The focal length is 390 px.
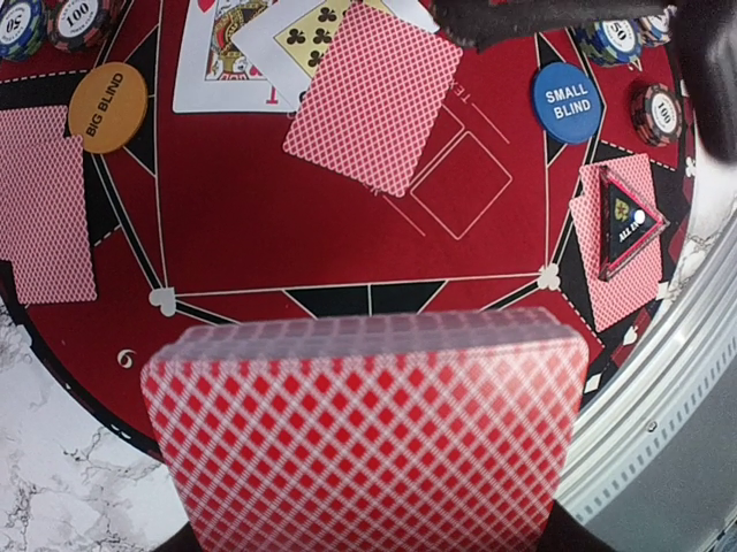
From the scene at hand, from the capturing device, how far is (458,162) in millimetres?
187

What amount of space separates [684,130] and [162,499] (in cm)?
44.2

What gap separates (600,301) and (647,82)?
0.506 feet

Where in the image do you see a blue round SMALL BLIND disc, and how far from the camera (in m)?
(567, 97), 0.184 m

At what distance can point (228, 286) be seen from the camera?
18.2 centimetres

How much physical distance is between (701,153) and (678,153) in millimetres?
34

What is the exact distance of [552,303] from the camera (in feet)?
0.692

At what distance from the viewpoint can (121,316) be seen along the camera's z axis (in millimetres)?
176

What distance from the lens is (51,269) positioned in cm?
16.3

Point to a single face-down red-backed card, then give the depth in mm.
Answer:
(374, 97), 174 mm

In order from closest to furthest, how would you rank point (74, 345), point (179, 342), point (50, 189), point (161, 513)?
point (179, 342), point (50, 189), point (74, 345), point (161, 513)

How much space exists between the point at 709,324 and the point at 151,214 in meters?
0.414

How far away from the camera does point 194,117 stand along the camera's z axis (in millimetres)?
163

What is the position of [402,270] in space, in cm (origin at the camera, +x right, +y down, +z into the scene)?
(1.3, -0.6, 19.4)

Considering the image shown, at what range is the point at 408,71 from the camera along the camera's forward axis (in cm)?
17.3

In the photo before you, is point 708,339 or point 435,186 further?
point 708,339

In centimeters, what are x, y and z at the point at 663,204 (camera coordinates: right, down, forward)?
(19.6, -5.4, 21.1)

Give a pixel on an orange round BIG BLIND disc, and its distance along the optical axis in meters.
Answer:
[109,100], 0.150 meters

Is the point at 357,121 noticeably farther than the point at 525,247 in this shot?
No

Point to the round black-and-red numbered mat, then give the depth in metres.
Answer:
(288, 230), 0.182 metres

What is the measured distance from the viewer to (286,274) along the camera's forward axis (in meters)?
0.186
